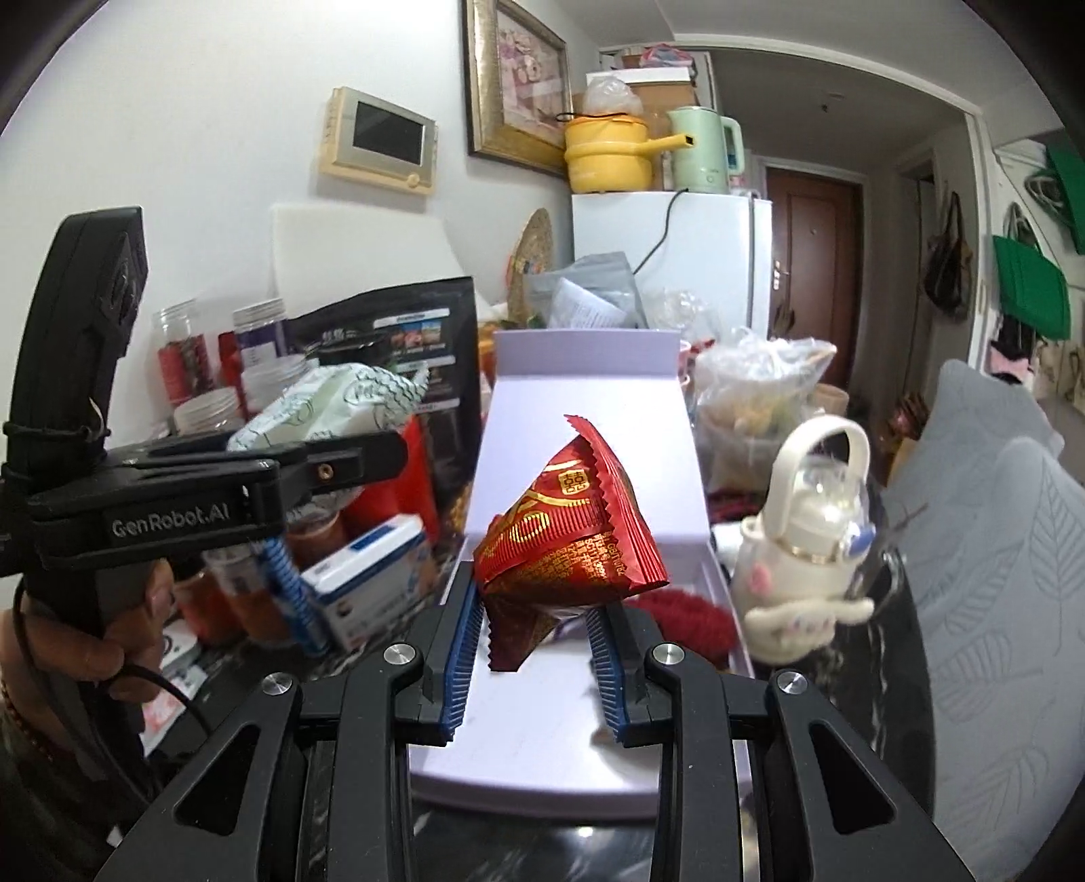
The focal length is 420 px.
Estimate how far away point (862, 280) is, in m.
2.472
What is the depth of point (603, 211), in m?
0.894
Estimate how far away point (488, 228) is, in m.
0.784
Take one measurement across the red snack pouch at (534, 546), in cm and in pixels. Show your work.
True span: about 4.3 cm
Edges: (475, 581), (633, 490)
Apparent span = sqrt((633 - 475)^2 + (581 - 490)^2) = 182 px
